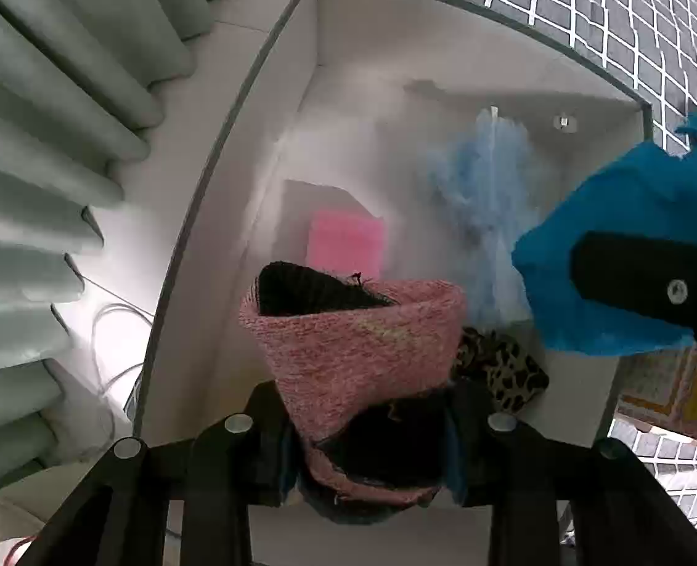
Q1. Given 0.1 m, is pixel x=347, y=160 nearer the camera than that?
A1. no

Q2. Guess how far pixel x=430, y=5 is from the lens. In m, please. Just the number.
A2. 0.149

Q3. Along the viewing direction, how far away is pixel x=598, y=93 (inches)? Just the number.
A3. 6.4

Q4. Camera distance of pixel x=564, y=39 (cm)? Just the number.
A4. 24.5

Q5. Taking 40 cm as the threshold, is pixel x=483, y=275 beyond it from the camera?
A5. no

